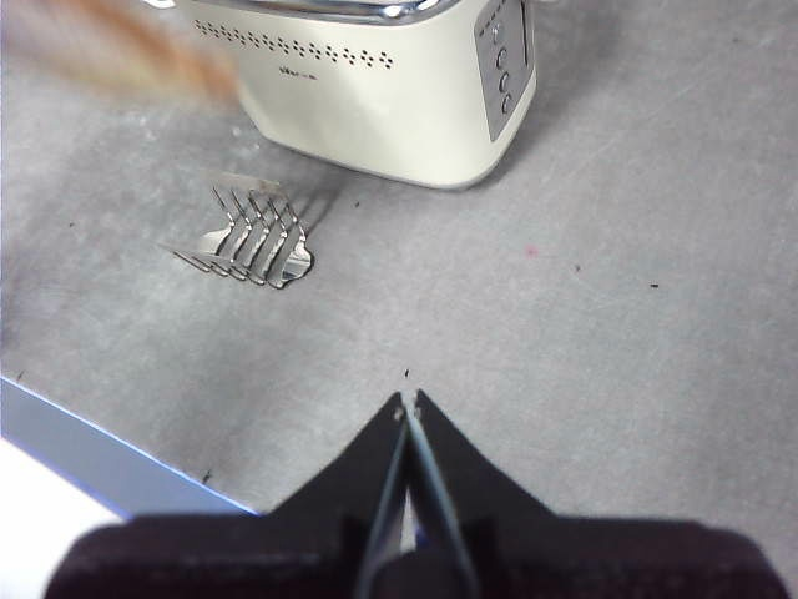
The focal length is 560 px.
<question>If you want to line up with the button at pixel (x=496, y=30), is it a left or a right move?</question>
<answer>Right.</answer>
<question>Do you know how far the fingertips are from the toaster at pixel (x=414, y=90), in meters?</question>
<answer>0.295 meters.</answer>
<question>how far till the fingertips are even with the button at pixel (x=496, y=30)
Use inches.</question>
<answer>11.8 inches.</answer>
